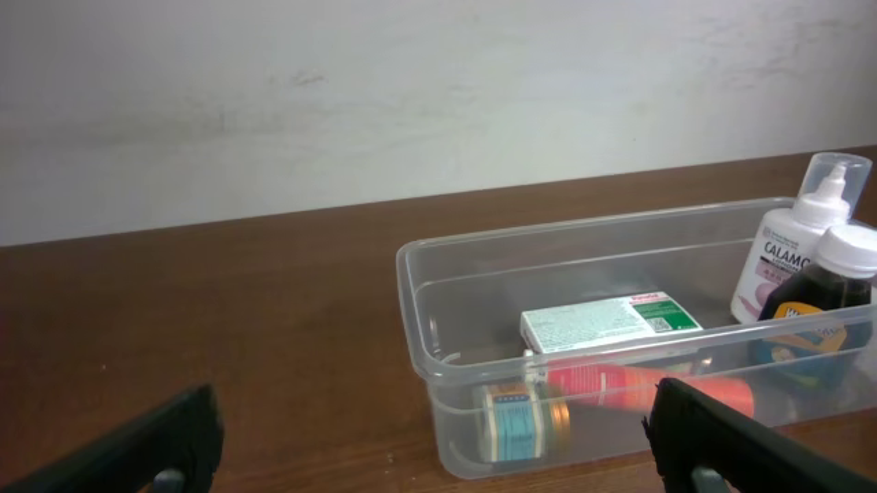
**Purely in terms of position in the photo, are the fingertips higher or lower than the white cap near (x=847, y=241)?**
Lower

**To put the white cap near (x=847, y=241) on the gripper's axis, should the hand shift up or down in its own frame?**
Down

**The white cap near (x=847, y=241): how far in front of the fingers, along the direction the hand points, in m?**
Approximately 0.160 m

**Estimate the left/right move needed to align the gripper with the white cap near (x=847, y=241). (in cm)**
23.7 cm to the right

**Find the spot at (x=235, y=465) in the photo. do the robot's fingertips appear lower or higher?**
Higher

